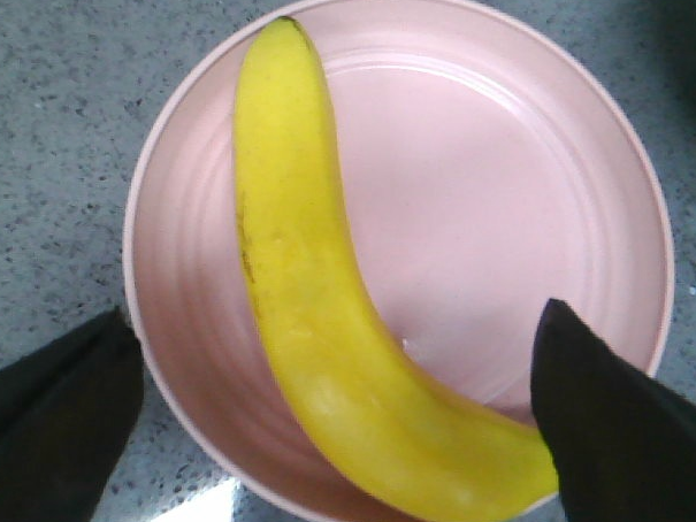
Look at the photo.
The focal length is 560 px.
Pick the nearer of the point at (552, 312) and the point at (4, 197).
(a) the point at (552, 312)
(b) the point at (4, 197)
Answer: (a) the point at (552, 312)
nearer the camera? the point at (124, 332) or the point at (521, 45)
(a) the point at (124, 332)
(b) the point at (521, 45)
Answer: (a) the point at (124, 332)
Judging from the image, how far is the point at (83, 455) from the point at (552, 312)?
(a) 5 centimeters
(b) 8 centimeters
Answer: (b) 8 centimeters
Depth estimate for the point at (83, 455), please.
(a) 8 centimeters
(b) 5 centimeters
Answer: (a) 8 centimeters
